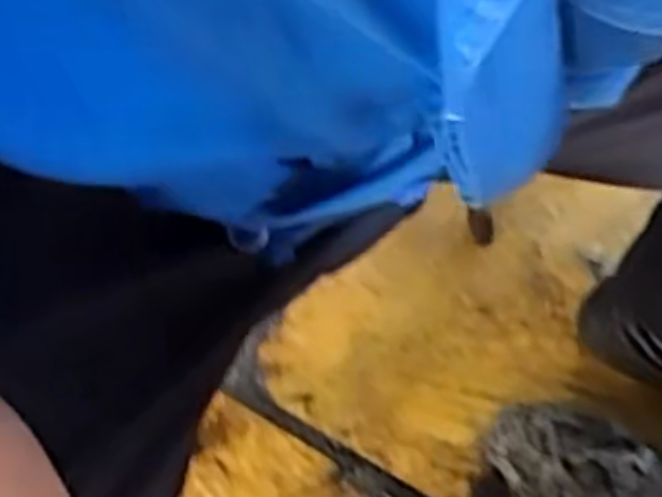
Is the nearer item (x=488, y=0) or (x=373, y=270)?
(x=488, y=0)

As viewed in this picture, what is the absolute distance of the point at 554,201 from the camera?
100.8cm

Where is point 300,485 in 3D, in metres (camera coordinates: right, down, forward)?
(-0.026, 0.207, 0.901)

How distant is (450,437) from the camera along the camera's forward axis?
2.991 feet

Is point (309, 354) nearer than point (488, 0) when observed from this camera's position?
No

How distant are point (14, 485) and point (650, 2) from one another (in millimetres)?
252

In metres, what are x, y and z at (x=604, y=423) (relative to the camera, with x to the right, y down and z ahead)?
(0.229, 0.147, 0.876)

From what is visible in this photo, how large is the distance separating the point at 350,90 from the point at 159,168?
0.081 metres

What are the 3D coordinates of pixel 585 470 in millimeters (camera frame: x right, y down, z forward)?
(206, 180, 847)

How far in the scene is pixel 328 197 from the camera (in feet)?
1.593

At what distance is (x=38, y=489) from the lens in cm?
32.6

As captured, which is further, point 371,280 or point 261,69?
point 371,280

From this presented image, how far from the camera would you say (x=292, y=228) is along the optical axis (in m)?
0.486

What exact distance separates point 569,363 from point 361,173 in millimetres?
518

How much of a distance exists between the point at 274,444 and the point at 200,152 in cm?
54.9

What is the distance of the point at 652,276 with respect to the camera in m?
0.800

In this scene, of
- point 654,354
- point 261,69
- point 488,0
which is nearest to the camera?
point 488,0

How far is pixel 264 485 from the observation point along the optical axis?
903 millimetres

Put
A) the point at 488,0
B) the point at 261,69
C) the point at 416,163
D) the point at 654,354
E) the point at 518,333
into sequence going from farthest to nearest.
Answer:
the point at 518,333
the point at 654,354
the point at 416,163
the point at 261,69
the point at 488,0

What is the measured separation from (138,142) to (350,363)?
22.99 inches

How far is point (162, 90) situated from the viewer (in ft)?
1.186

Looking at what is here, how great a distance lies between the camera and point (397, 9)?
346 mm

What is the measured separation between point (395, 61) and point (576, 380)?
0.625 m
